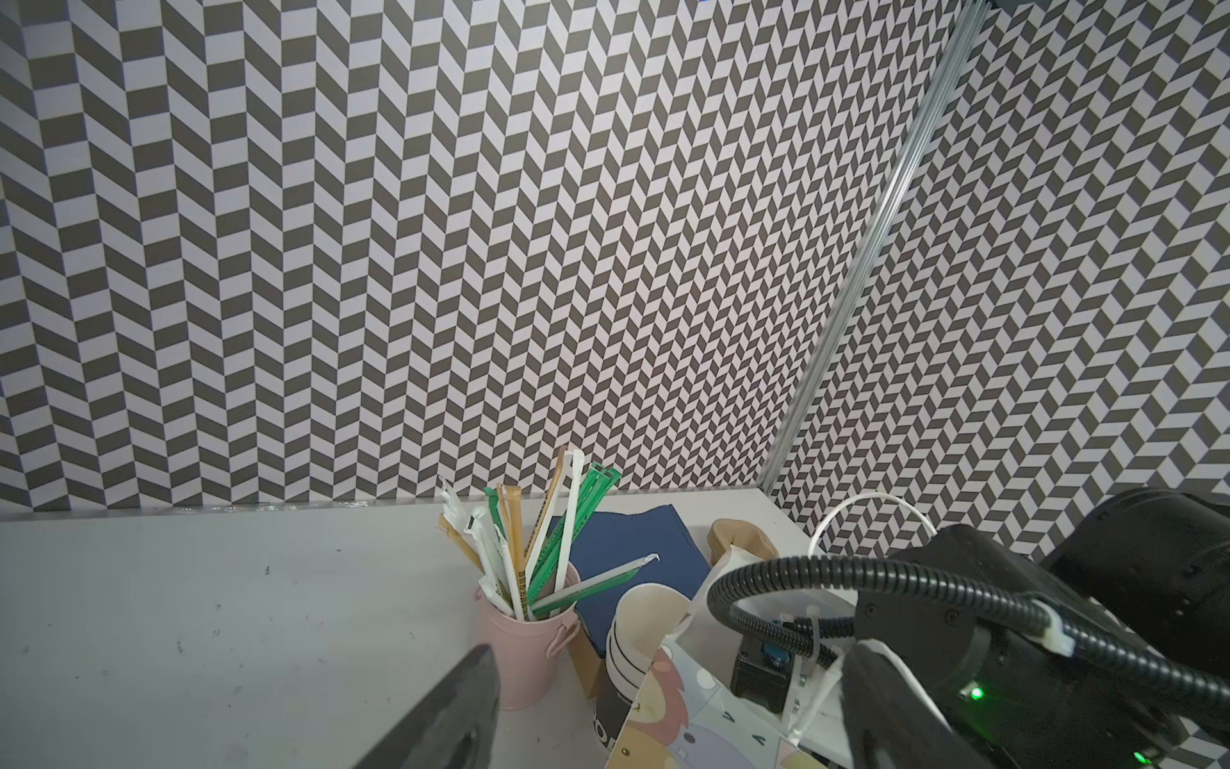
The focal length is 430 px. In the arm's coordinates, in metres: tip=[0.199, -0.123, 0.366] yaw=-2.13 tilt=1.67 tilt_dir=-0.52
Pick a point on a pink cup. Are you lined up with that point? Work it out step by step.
Pink cup: pixel (527, 644)
Where the gripper would land if lowered straight down: below the image
Gap right in the image ≈ -0.033 m
Gap up in the image ≈ 0.230 m
Image right, in the arm's axes = (cos(yaw), sin(yaw)) = (cos(-2.13), sin(-2.13)) = (-0.531, -0.848)
Image up, in the arm's axes = (-sin(yaw), cos(yaw)) = (0.848, -0.531)
Move = gap right · image right + gap up · image up = -0.033 · (-0.531, -0.848) + 0.230 · (0.848, -0.531) = (0.213, -0.094) m
New position = tip + move = (0.199, -0.123) + (0.213, -0.094) = (0.412, -0.217) m
Length of the move = √(0.213² + (-0.094)²) = 0.233 m
Lined up (within 0.02 m)? 0.233 ≥ 0.02, so no
